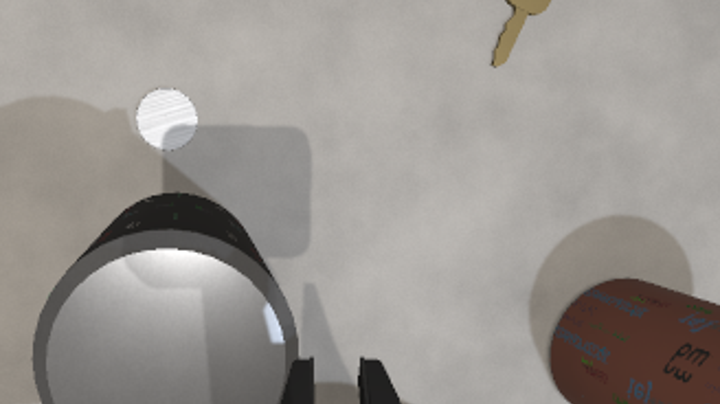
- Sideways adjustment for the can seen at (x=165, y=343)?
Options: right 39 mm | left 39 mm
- left 39 mm
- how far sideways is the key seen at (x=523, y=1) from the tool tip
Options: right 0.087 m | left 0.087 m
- right 0.087 m
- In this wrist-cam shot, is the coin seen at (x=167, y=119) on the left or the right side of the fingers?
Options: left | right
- left
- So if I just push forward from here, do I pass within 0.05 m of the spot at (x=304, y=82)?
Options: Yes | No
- Yes
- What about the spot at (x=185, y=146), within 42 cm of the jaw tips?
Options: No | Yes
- Yes
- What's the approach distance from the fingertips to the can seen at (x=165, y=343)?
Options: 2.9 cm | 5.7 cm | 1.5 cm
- 2.9 cm
